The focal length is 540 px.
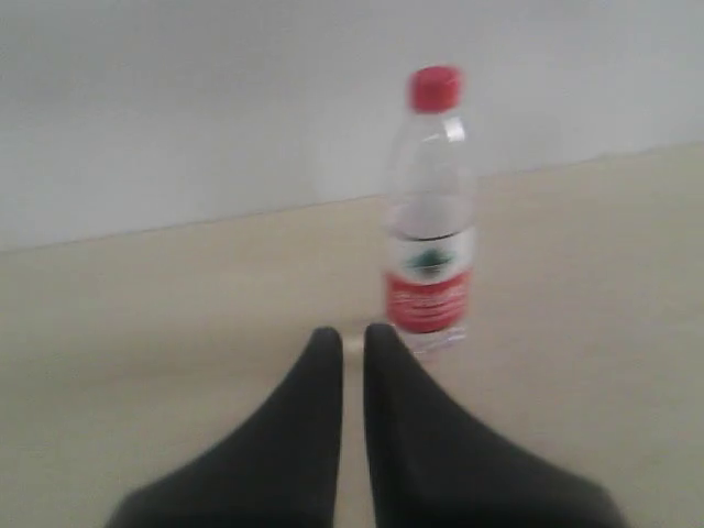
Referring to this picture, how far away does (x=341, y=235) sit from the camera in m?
0.61

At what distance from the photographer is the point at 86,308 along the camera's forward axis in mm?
544

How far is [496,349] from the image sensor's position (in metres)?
0.45

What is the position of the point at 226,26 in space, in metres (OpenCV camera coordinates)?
(-0.120, -0.206, 0.528)

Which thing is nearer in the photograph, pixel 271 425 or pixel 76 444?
pixel 271 425

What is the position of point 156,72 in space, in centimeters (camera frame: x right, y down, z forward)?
(-19.4, -16.8, 54.8)

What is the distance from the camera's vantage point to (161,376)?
0.46 metres

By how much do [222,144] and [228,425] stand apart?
0.32 m

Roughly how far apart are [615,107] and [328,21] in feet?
1.12

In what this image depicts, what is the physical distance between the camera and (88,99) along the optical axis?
0.56 metres

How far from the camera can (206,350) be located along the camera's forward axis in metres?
0.48

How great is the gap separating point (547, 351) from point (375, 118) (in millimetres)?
308

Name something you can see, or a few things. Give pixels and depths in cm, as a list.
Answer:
- bottle [431, 220]: 36.9 cm

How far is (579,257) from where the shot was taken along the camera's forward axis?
538 millimetres

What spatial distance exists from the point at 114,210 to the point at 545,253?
491mm

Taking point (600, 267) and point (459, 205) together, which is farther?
point (600, 267)

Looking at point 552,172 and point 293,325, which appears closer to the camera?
point 293,325

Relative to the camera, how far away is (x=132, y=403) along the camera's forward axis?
44.0 centimetres
